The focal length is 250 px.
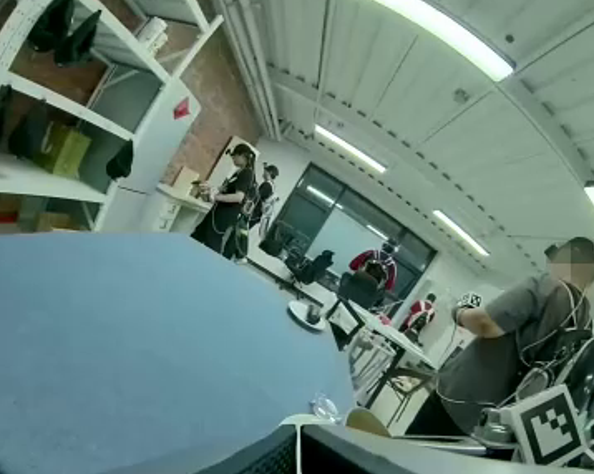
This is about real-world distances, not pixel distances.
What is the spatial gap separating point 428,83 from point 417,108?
0.438 meters

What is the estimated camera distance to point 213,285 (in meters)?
0.537

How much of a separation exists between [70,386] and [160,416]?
80mm

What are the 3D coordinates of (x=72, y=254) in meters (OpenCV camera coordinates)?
(-0.333, 0.007, 0.302)

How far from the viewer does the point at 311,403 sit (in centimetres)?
30.6

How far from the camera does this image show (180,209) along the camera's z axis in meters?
2.829

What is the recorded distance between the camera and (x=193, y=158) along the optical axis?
3.335m

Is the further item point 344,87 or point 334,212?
point 334,212

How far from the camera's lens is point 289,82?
11.031 ft

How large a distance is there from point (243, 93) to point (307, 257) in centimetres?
299.3

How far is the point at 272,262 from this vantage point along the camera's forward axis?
193.48 inches

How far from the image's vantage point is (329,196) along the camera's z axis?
486.4 centimetres

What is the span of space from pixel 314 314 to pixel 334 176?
4.500m

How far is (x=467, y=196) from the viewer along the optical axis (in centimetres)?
330.2

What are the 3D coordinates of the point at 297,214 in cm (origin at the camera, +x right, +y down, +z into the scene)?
(1.6, -43.3, 490.0)

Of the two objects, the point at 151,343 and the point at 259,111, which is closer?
the point at 151,343

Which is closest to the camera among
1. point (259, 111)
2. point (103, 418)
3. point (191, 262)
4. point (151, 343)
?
point (103, 418)

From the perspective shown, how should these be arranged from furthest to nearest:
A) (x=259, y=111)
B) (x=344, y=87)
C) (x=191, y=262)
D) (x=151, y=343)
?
1. (x=259, y=111)
2. (x=344, y=87)
3. (x=191, y=262)
4. (x=151, y=343)

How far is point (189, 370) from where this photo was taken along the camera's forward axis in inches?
9.57

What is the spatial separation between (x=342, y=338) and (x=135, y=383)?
2312 millimetres

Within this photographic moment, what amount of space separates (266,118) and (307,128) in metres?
0.809

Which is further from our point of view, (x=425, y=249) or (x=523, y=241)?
(x=425, y=249)

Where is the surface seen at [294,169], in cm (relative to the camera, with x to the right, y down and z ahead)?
(-4.6, -129.4, 491.3)
